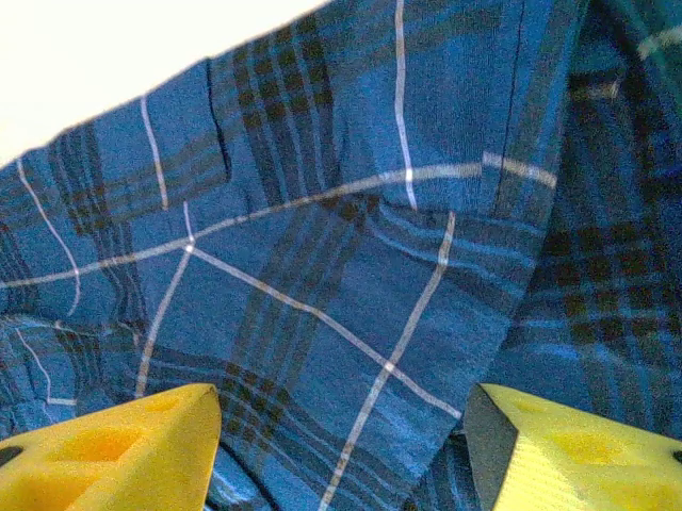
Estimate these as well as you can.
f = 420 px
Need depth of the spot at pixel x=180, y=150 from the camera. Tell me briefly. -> Looks like 0.193 meters.
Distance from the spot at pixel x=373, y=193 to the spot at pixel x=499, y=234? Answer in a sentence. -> The distance is about 0.050 meters.
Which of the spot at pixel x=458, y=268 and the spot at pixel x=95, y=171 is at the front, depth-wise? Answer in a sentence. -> The spot at pixel x=458, y=268 is closer to the camera.
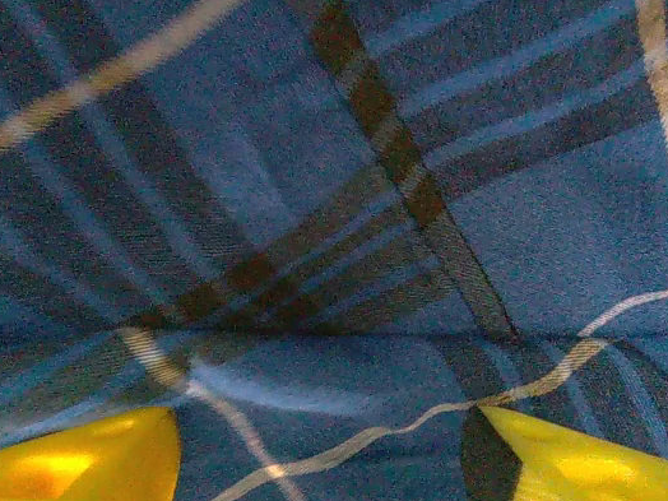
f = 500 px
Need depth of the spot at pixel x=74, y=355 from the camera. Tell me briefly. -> Looks like 0.093 meters.
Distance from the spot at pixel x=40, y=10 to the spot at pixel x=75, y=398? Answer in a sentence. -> The distance is about 0.067 meters.
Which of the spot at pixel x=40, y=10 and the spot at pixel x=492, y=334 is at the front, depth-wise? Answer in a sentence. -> The spot at pixel x=40, y=10 is closer to the camera.
